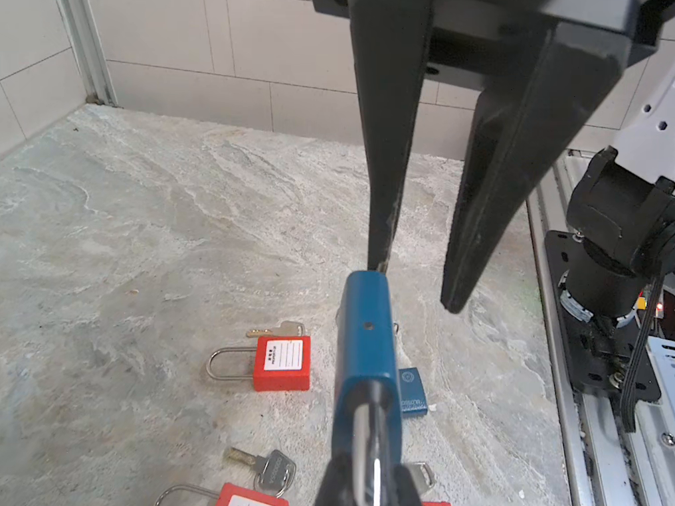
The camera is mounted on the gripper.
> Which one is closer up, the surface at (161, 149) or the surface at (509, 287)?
The surface at (509, 287).
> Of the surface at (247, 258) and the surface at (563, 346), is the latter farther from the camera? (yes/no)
No.
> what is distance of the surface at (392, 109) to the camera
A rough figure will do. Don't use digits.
Four inches.
